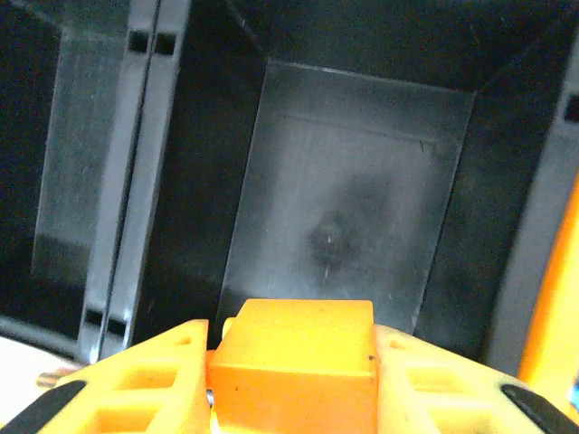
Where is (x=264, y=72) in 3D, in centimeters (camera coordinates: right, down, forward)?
(-1.1, -7.1, 17.4)

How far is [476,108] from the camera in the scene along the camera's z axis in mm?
152

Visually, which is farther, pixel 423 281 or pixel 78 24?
pixel 78 24

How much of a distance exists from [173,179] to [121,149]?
0.058 feet

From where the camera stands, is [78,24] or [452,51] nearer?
[452,51]

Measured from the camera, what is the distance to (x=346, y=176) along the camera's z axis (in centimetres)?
17.0

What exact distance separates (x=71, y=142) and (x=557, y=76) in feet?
0.72

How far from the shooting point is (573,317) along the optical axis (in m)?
0.09

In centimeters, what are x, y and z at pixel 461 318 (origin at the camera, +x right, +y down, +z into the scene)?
(5.7, 3.3, 11.5)

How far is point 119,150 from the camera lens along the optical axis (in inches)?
4.32

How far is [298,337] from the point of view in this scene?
80 millimetres

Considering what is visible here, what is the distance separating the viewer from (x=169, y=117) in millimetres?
106

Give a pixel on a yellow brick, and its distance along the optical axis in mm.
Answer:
(294,362), 72 mm

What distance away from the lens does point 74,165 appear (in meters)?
0.20

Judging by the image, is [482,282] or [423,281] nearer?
[482,282]

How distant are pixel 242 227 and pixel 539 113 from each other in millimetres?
130

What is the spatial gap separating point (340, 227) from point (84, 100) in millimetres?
157

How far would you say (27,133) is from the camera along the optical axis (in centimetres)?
19.0
